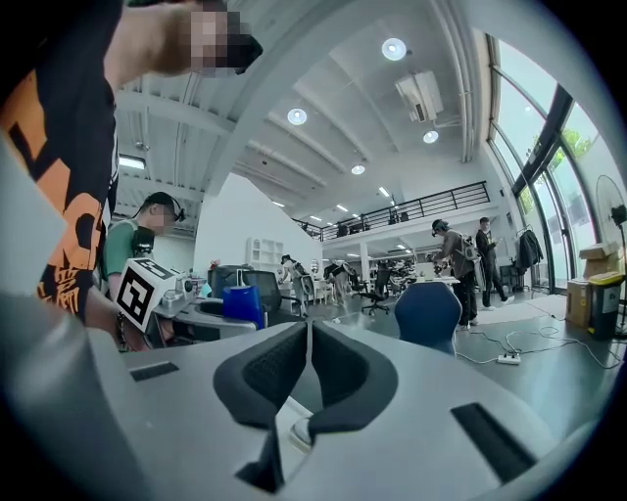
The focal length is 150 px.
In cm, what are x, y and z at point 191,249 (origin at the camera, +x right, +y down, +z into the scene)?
(-396.6, 6.7, 407.1)

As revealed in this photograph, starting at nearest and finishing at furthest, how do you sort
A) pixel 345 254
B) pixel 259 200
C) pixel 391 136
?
pixel 259 200, pixel 391 136, pixel 345 254

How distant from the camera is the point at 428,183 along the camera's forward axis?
4.731 m

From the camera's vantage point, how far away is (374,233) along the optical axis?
242.21 inches

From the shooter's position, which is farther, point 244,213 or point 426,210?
point 426,210

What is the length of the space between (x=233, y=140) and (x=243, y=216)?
2.155 meters

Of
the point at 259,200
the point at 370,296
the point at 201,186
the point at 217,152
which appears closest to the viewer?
the point at 217,152

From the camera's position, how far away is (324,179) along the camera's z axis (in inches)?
311.70

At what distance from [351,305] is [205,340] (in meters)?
4.517

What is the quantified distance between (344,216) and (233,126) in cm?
850.0

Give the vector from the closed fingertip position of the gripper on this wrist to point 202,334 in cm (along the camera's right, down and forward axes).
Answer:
(-11.8, 4.6, 2.4)

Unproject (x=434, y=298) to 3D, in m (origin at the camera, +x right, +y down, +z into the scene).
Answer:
(0.833, 0.355, 0.810)

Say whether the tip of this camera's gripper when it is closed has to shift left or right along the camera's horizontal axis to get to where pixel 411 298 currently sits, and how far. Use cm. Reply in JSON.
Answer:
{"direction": "right", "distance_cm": 71.5}

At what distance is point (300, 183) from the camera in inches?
314.23

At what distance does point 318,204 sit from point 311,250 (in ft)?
13.303

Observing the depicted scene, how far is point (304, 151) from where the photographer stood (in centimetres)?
591.7

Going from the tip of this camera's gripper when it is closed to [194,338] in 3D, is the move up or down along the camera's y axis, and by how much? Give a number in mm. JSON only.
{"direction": "down", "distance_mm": 51}

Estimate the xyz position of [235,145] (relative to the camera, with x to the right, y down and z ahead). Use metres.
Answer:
(-0.935, -1.243, 1.476)

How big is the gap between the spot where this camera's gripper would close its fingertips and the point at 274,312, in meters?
1.856

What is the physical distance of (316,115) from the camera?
4.221 metres

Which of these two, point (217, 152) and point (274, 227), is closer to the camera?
point (217, 152)

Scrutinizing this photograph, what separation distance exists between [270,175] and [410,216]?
6940 mm

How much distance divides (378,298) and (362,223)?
14.723ft

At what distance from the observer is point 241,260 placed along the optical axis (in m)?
3.076

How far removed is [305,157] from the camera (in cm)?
625.3

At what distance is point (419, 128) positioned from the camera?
392.8 centimetres

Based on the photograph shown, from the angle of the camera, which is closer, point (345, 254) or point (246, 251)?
point (246, 251)
